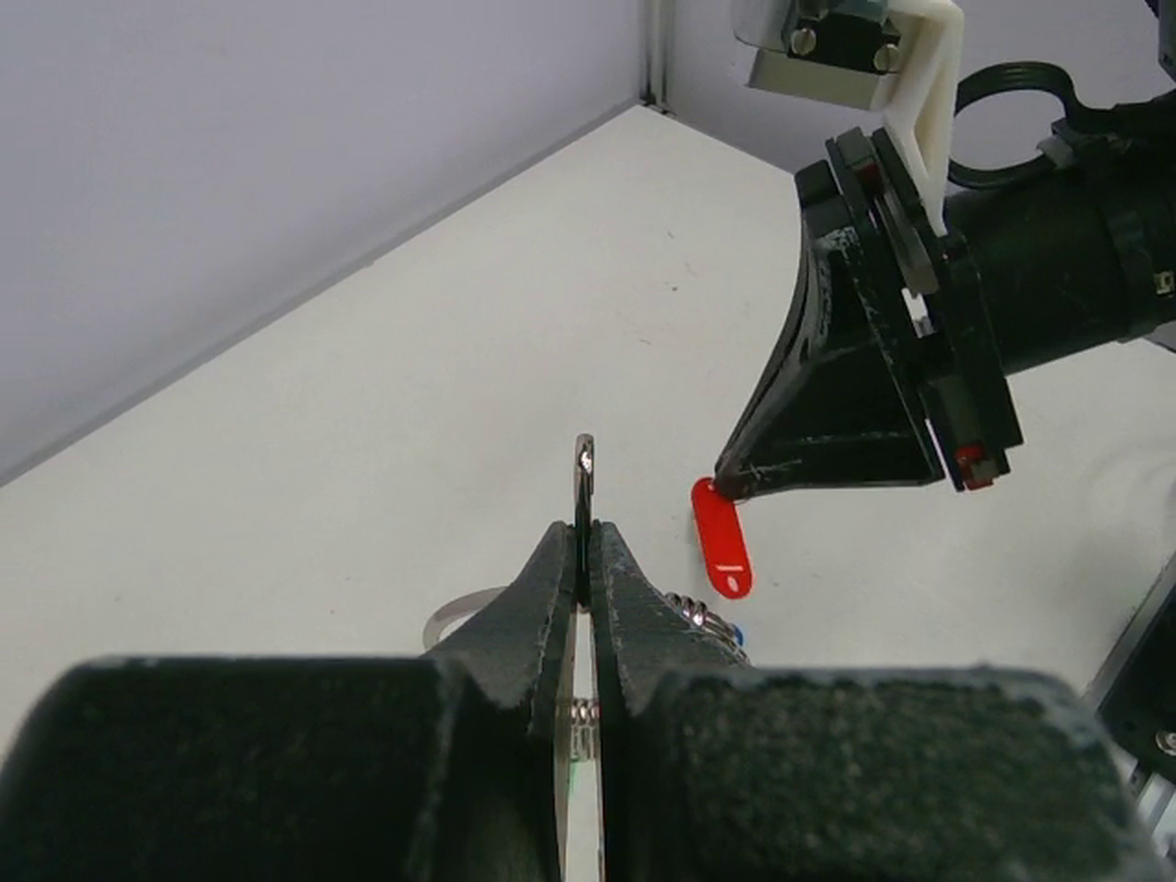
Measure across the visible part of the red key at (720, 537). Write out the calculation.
Actual size ≈ 4.9 cm
Edge pixels: (706, 477), (736, 599)
Size in the image = √((736 - 706)² + (599 - 477)²) = 126 px
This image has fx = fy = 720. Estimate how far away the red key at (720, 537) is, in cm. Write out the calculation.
Depth = focal length · actual size / size in the image = 720 · 4.9 / 126 = 28.0 cm
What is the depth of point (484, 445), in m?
0.59
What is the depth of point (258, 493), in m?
0.58
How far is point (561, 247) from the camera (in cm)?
73.5
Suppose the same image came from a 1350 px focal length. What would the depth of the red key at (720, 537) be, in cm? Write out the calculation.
Depth = focal length · actual size / size in the image = 1350 · 4.9 / 126 = 52.5 cm
